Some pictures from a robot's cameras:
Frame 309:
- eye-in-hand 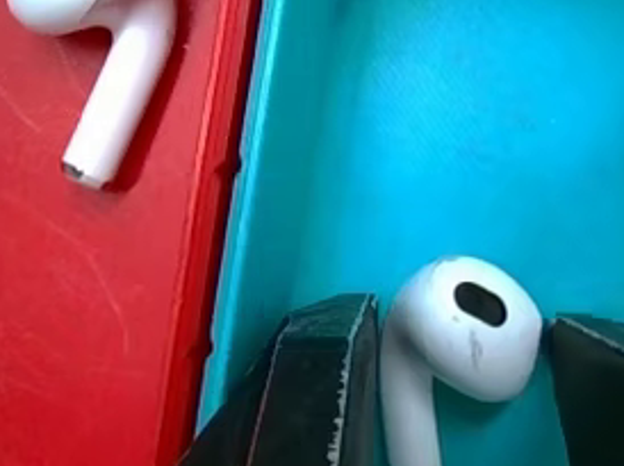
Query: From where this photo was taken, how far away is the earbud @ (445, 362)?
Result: 9.9 cm
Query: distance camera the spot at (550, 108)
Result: 10.8 cm
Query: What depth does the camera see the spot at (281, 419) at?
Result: 7.0 cm
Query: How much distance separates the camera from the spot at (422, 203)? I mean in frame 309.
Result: 11.0 cm
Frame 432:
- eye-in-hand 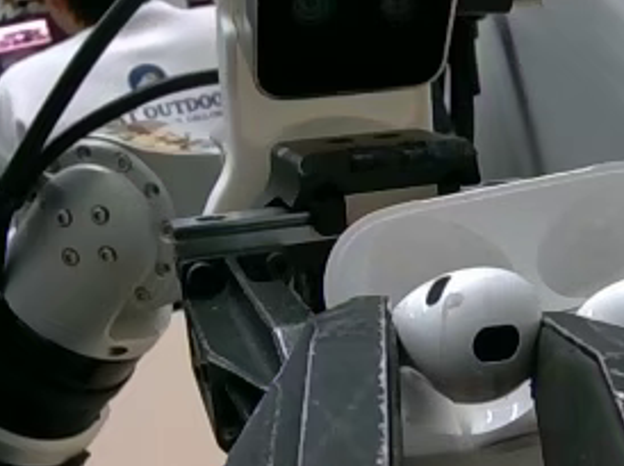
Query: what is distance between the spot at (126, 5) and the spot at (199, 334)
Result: 12.3 cm
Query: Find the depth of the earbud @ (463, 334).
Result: 9.3 cm
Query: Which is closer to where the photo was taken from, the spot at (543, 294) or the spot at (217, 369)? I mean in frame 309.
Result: the spot at (217, 369)
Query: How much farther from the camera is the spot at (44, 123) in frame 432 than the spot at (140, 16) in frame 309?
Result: 14.3 cm
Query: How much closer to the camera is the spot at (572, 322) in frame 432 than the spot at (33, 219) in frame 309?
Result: 2.7 cm
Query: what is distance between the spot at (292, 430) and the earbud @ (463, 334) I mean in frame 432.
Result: 3.0 cm
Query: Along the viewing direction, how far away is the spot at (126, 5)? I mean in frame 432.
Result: 24.6 cm
